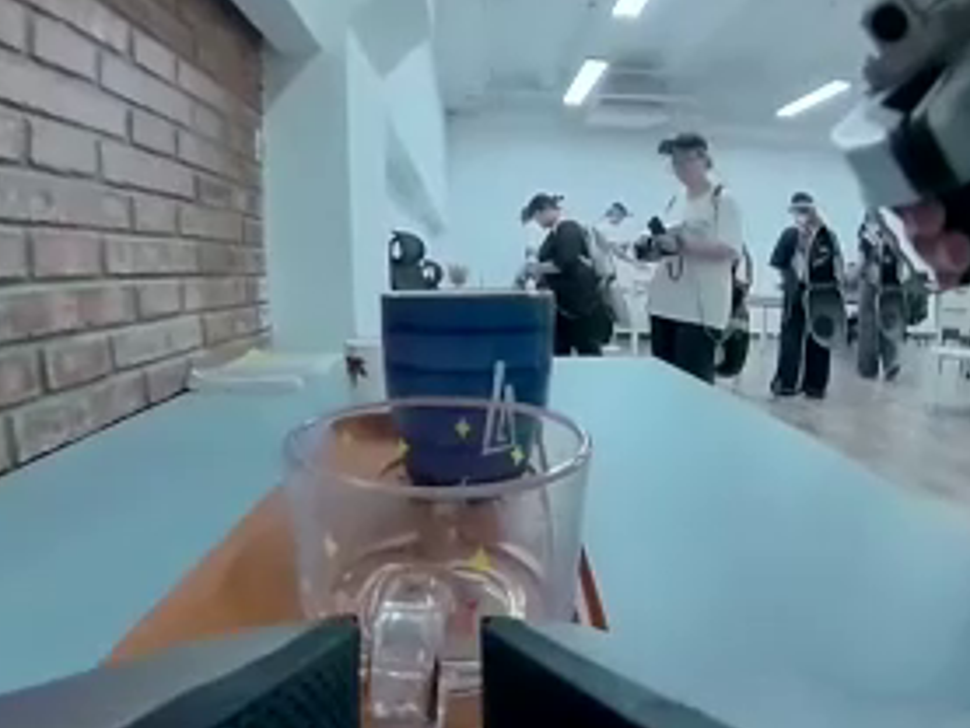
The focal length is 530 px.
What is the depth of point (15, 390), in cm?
43.8
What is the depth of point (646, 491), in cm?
39.8
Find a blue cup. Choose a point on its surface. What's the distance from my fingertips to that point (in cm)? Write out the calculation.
Where the fingertips would meet: at (446, 614), depth: about 11.0 cm
Blue cup: at (449, 348), depth: about 19.6 cm
Forward = object depth - fingertip depth = 19.6 - 11.0 = 8.6 cm
Right of the fingertips: about 0.7 cm
Down from the fingertips: about -6.2 cm
Total distance = sqrt(forward^2 + right^2 + down^2) = sqrt(8.6^2 + 0.7^2 + (-6.2)^2) = 10.6 cm
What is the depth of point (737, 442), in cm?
49.8
